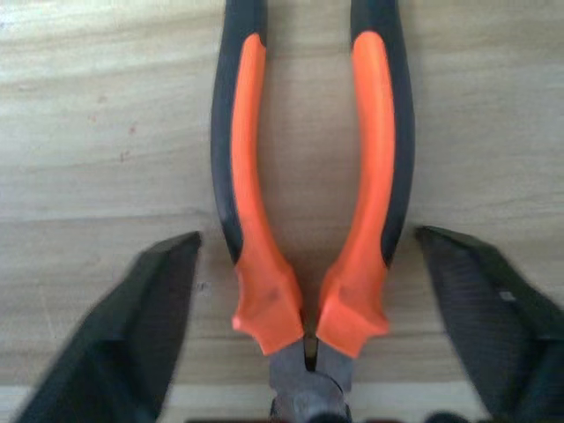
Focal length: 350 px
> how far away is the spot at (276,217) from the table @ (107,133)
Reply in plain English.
About 0.062 meters apart.
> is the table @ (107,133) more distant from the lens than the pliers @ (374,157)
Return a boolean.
True
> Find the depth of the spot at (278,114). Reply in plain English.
About 0.106 meters.
